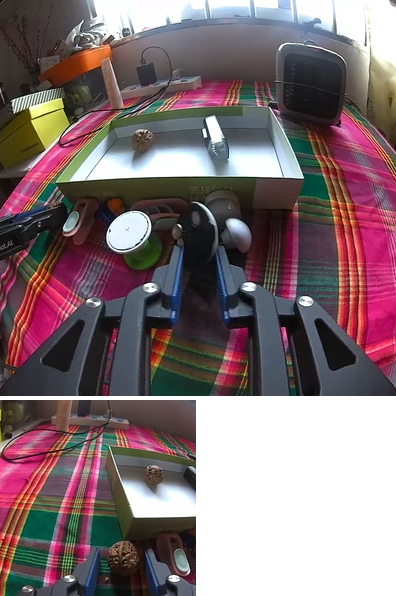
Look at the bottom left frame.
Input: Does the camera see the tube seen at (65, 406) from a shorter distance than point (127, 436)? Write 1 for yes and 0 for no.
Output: 1
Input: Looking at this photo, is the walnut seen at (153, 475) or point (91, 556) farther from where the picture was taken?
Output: The walnut seen at (153, 475) is further away.
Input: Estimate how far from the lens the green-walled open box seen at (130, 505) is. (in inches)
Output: Looks like 4.7 in.
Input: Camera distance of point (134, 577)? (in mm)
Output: Somewhere near 110 mm.
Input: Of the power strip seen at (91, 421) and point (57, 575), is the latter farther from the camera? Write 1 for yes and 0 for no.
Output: 0
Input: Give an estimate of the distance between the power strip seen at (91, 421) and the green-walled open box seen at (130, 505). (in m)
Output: About 0.390 m, straight-line.
